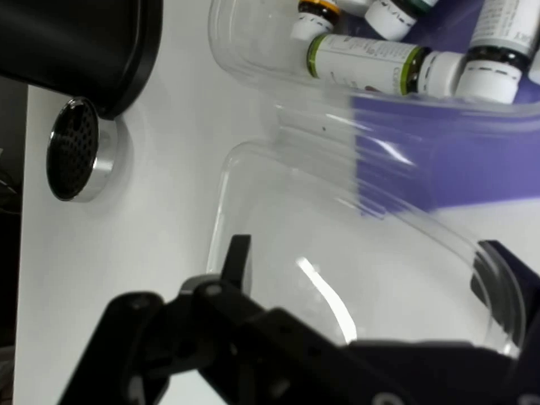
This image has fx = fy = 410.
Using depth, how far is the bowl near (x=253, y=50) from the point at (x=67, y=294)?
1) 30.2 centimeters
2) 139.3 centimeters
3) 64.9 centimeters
1
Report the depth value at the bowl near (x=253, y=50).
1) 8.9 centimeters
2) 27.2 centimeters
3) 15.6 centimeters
2
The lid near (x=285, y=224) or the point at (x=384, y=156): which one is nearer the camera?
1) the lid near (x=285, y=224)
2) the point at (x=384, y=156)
2
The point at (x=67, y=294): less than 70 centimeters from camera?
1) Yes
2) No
1
